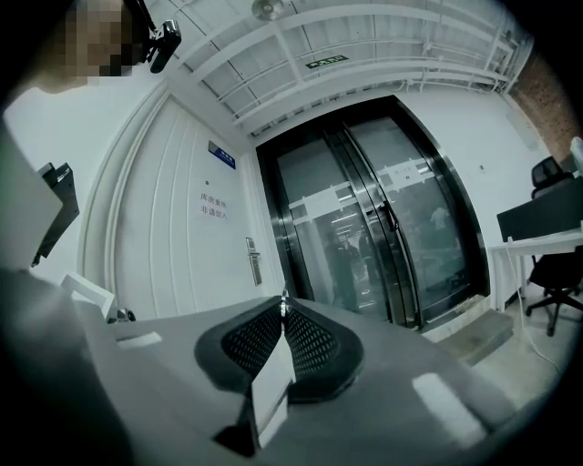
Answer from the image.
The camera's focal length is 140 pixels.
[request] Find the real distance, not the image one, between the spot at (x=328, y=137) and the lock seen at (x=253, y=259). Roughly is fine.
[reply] 148 cm
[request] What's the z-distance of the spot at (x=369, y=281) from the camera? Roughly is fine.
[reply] 104 cm
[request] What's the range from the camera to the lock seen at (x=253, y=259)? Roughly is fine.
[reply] 91 cm
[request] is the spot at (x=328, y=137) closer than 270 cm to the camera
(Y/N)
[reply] Y
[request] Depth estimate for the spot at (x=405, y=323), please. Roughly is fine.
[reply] 84 cm
